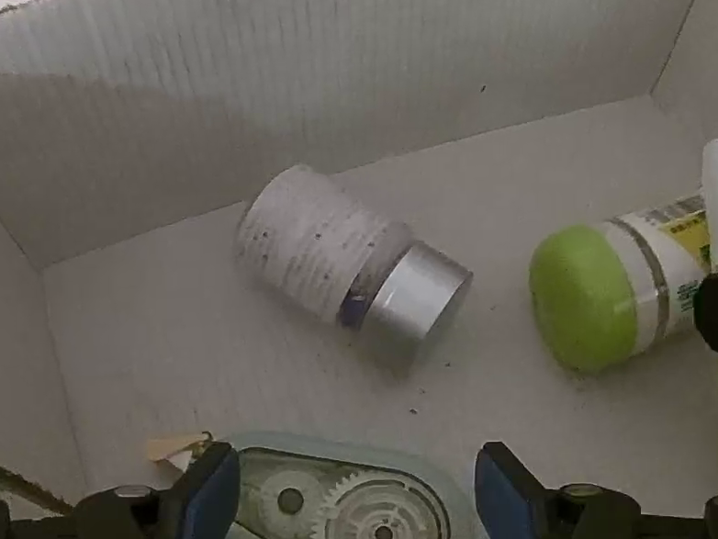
<question>Which direction, right or left in the image, do you nudge the silver cap at (423, 288) to move it nearer the green lid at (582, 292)?</question>
<answer>Right</answer>
<question>For a vector drawn from the green lid to the silver cap at (423, 288) in image coordinates, does its horizontal component point right or left?</question>
<answer>Left</answer>
